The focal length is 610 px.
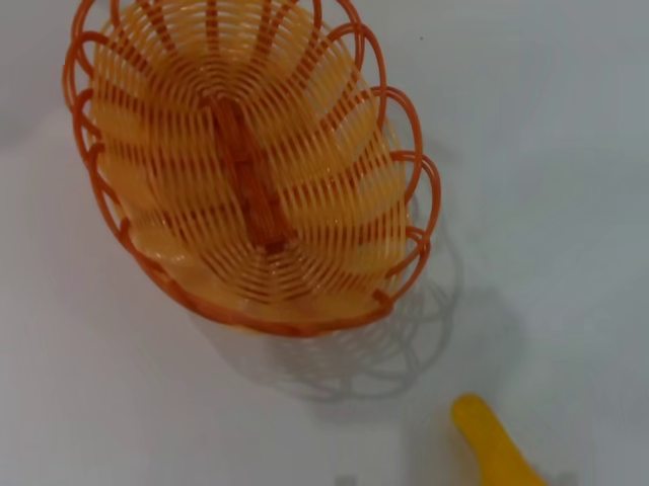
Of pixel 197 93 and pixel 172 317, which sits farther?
pixel 197 93

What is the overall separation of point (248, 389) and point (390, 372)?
0.06 m

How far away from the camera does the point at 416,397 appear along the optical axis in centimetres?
23.5

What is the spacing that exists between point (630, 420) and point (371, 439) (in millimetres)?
104

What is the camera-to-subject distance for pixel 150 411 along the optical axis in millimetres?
219

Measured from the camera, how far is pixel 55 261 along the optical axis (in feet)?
0.79

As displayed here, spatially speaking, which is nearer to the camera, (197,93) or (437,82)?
(197,93)

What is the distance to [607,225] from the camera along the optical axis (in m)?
0.28

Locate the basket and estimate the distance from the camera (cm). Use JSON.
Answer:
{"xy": [153, 267], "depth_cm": 20.0}

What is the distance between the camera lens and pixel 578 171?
296 millimetres

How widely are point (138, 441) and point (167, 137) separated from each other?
0.12 m

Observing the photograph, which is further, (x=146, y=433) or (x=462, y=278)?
(x=462, y=278)

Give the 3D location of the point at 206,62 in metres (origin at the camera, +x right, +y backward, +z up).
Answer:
(-0.055, -0.273, 0.081)

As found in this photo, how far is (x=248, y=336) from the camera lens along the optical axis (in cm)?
23.7

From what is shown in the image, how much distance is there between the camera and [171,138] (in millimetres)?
254

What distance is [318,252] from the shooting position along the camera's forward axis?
9.59 inches

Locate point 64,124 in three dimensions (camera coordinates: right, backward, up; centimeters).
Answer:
(-11.5, -26.8, 5.2)

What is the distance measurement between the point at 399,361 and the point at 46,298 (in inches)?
5.37
